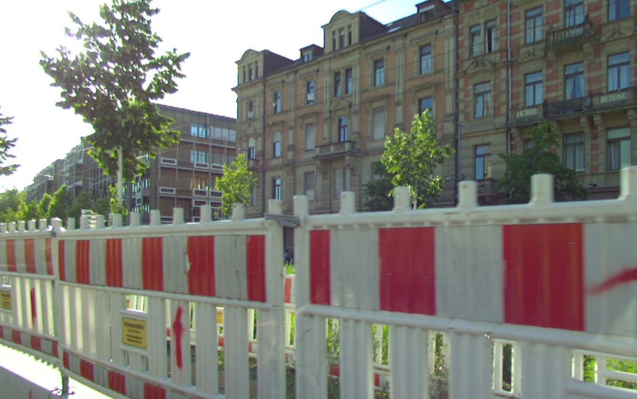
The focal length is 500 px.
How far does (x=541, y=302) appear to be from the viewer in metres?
3.31

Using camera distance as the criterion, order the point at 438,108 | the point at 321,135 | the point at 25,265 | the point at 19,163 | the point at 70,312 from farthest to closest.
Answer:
the point at 321,135
the point at 19,163
the point at 70,312
the point at 25,265
the point at 438,108

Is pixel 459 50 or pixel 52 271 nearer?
pixel 459 50

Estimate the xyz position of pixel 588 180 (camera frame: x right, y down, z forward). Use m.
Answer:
(14.50, -0.99, 26.67)

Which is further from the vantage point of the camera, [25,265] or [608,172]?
[608,172]

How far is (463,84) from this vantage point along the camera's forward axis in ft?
4.61

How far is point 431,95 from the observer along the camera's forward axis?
1488mm

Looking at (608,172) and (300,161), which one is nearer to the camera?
(608,172)

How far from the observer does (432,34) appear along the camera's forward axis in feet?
4.80

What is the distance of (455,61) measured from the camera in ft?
4.68

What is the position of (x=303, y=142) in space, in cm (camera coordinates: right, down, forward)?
(-120, -452, 4238)

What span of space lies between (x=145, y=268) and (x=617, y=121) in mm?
25966

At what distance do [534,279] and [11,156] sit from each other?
21098 millimetres

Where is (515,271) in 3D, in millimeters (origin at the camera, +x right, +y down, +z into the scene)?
(9510, 3407, 23926)

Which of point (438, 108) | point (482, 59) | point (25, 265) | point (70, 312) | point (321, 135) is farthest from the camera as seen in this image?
point (321, 135)

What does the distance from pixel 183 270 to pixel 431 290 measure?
15643mm

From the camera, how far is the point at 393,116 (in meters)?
1.54

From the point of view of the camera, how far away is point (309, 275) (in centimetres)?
1848

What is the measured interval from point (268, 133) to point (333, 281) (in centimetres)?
3069

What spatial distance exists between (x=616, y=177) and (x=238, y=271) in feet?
65.1

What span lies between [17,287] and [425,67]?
449 inches

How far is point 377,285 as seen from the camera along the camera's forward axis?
1559cm

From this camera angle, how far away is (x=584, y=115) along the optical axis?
26346mm
